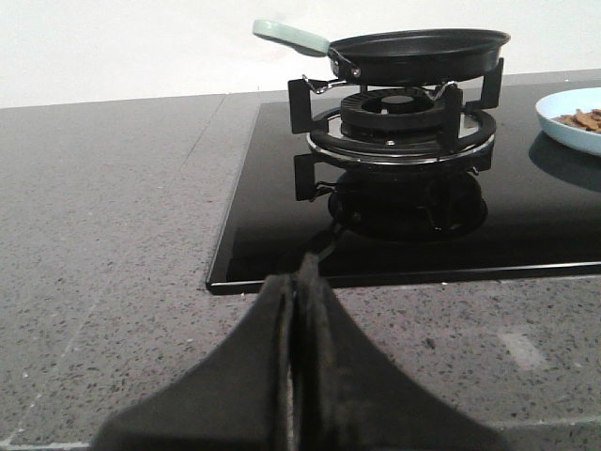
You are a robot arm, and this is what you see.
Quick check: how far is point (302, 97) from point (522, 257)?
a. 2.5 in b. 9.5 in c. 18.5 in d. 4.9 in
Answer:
b.
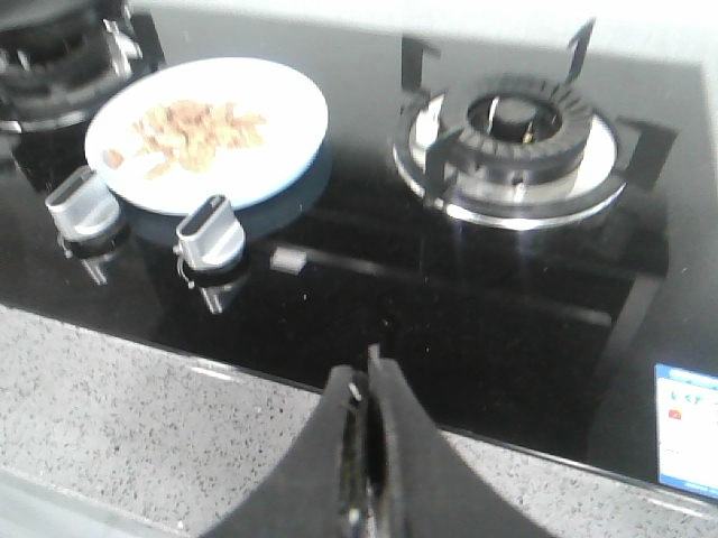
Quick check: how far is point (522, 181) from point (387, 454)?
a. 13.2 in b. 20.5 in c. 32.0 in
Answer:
a.
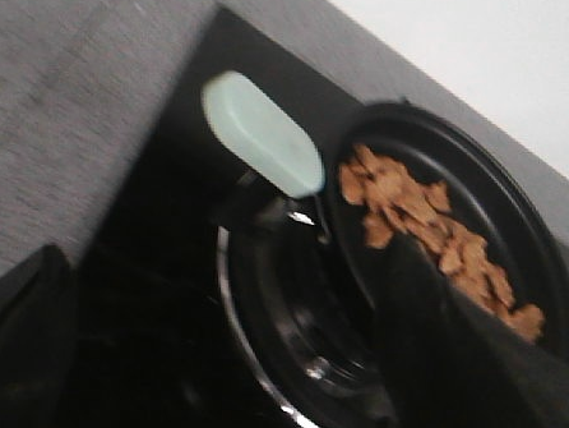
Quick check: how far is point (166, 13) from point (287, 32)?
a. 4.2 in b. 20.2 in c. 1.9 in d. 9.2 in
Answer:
a.
